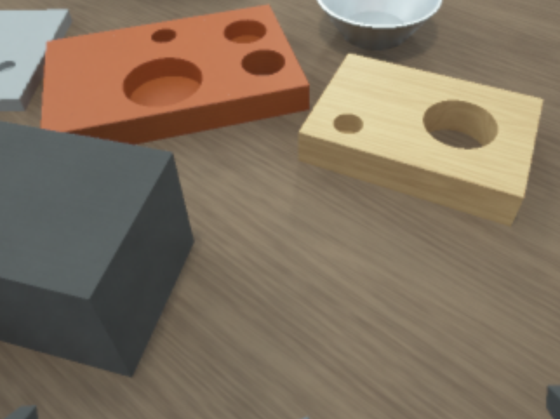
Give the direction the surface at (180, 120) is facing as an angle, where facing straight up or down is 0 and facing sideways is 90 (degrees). 90
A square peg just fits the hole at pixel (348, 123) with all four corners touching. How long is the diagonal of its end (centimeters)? 1.6
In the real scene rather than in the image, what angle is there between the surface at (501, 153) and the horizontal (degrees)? 0
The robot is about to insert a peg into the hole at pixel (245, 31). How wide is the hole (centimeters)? 2.8
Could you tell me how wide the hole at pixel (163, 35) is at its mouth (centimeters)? 1.7
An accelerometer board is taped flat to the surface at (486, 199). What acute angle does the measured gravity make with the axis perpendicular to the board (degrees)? 90
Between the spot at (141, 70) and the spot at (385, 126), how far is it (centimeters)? 15.2
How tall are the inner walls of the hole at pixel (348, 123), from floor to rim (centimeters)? 1.2
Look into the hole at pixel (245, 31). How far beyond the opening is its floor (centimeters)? 1.2
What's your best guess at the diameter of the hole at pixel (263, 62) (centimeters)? 2.7
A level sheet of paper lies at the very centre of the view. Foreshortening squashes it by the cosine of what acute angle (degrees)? 39
